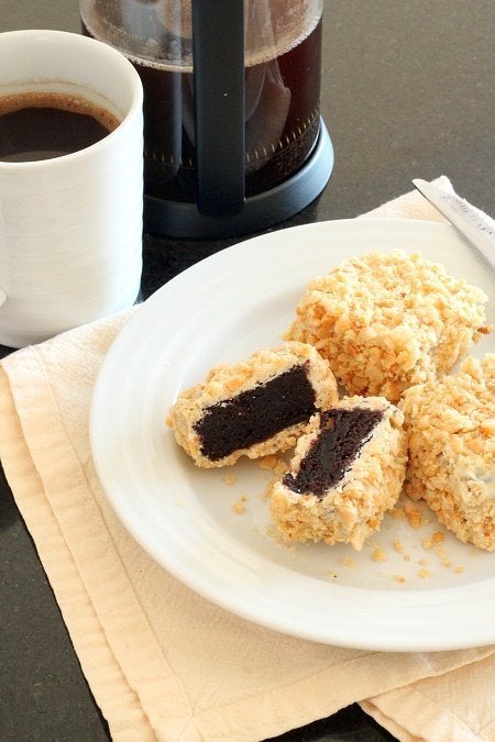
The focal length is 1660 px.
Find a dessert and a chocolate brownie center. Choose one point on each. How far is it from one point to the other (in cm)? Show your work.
Dessert: at (389, 321), depth ≈ 63.5 cm
Chocolate brownie center: at (256, 413), depth ≈ 62.5 cm
Difference in the image plane ≈ 6.2 cm
Depth difference = 63.5 − 62.5 = 1.0 cm
Distance = √(difference in the image plane² + depth difference²) = √(6.2² + 1.0²) = 6.3 cm
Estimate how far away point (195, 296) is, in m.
0.67
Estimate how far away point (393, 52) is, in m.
0.85
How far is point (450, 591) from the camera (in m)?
0.58
